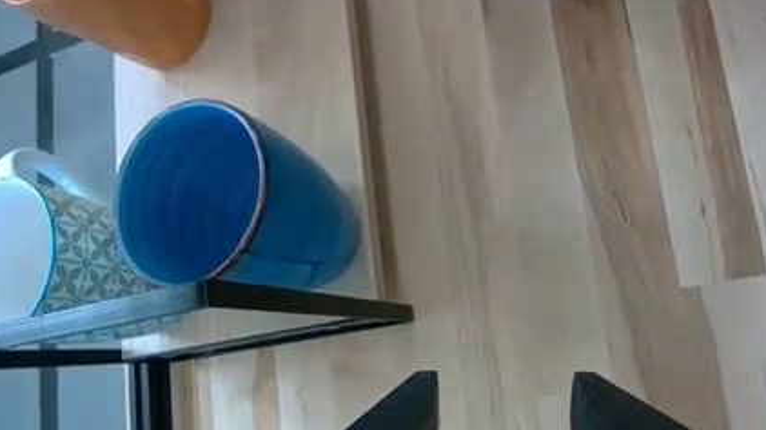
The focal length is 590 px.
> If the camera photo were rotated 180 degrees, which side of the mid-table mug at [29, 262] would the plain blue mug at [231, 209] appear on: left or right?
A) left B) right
A
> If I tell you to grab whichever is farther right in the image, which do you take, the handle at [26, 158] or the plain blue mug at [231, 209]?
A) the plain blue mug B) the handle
A
